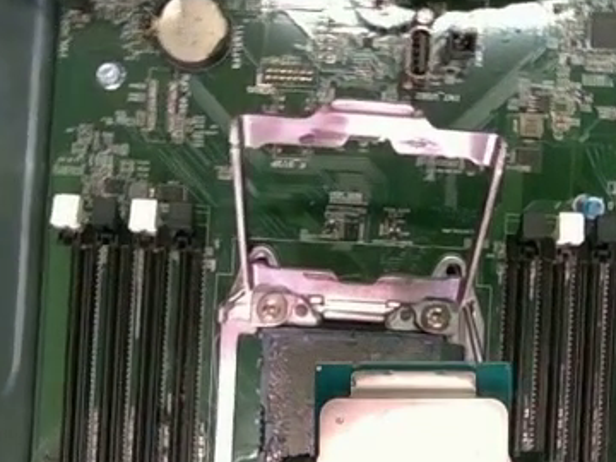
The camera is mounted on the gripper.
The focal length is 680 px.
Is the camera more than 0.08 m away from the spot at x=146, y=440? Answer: yes
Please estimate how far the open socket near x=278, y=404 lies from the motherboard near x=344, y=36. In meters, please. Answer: That's roughly 0.108 m.
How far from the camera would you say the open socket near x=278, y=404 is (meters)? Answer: Around 0.197 m.
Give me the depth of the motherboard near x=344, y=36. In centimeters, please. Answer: Close to 19.8 cm.
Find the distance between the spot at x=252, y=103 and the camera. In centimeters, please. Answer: The camera is 20.0 cm from the spot at x=252, y=103.
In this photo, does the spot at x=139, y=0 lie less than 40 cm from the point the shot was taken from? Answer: yes
